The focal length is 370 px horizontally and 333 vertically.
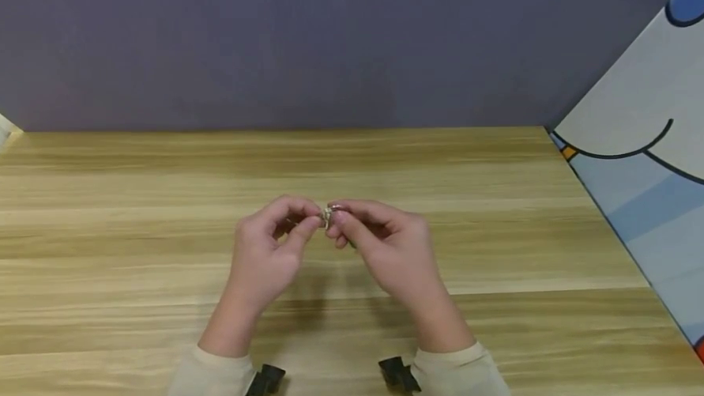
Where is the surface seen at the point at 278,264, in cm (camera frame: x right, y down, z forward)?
(-6.9, 6.8, 33.4)

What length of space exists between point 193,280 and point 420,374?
1.004 feet

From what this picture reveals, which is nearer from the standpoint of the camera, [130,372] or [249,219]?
[249,219]

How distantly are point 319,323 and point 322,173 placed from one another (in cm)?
28.0

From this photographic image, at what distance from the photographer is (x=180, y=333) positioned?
0.427 m

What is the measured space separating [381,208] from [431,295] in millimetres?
97

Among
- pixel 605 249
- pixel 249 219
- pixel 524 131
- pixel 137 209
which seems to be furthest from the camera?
pixel 524 131

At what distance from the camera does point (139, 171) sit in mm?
577

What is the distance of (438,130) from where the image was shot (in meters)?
0.760

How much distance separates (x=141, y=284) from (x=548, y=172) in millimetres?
686

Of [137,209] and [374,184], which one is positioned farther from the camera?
[374,184]

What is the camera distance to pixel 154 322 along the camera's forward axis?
1.414ft

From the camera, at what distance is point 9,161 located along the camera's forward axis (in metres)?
0.558

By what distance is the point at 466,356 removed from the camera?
0.337 meters

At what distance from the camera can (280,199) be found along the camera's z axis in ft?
1.145

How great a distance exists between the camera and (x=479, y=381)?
326mm

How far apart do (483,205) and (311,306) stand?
332mm

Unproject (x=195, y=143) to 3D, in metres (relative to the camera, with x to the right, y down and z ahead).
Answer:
(-0.291, -0.113, 0.657)

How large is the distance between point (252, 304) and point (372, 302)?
0.699 feet

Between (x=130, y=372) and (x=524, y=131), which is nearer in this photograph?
(x=130, y=372)

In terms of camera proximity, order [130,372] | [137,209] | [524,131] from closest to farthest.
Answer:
[130,372]
[137,209]
[524,131]

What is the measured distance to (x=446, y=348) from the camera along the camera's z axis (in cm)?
34.5

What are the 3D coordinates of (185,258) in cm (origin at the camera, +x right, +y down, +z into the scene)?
(-23.4, 9.5, 49.2)
